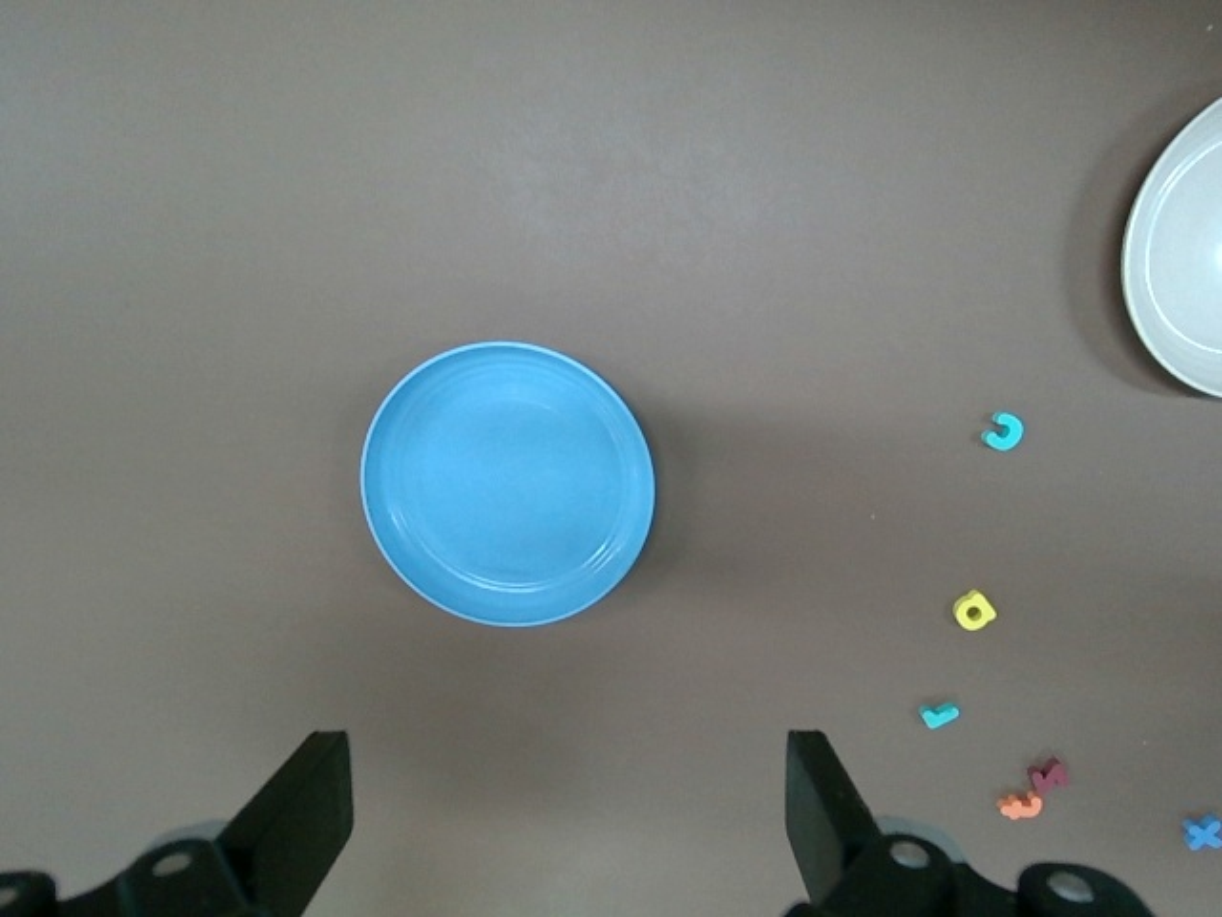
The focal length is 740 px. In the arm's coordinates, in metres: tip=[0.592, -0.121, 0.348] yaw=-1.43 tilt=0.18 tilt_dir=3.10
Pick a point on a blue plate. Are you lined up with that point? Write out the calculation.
Blue plate: pixel (506, 469)
Going straight down, the gripper lands at: (617, 423)
Error right in the picture ≈ -0.077 m
Error up in the picture ≈ -0.032 m
Picture right, in the arm's axes = (cos(yaw), sin(yaw)) = (cos(-1.43), sin(-1.43)) = (0.140, -0.990)
Picture up, in the arm's axes = (-sin(yaw), cos(yaw)) = (0.990, 0.140)
Move = error right × picture right + error up × picture up = -0.077 × (0.140, -0.990) + (-0.032) × (0.990, 0.140) = (-0.042, 0.072) m
Target = tip + move = (0.592, -0.121) + (-0.042, 0.072) = (0.550, -0.049) m
Length of the move = √((-0.042)² + 0.072²) = 0.083 m
Lined up (within 0.02 m)? 0.083 ≥ 0.02, so no
